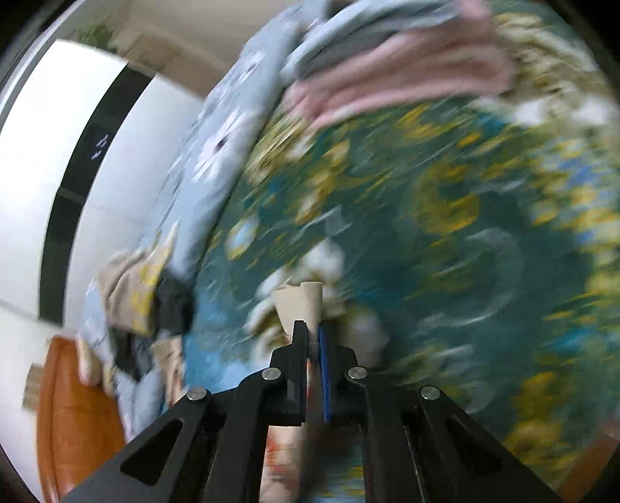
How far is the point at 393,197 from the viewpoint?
187mm

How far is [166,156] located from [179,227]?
136.5cm

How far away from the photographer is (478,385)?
108mm

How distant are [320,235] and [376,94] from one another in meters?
0.182

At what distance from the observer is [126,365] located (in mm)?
468

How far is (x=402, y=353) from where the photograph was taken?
0.150 metres

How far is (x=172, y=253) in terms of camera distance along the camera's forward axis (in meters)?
0.471

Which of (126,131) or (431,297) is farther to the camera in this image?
(126,131)

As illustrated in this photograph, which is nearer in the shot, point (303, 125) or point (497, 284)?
point (497, 284)

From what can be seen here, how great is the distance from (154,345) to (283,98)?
2.024ft

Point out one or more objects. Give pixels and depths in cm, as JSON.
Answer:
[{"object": "trousers", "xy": [300, 302], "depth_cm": 13.1}]

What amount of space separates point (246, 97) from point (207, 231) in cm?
31.5

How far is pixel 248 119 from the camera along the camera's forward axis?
41.0cm

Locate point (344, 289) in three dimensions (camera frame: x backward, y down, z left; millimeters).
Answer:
(-200, 20, -31)

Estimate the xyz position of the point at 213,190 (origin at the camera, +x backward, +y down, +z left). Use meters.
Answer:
(-0.418, -0.146, 0.184)

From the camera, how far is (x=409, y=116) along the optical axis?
0.193 m

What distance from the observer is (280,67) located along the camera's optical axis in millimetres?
402

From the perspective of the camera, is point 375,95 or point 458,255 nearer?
point 458,255
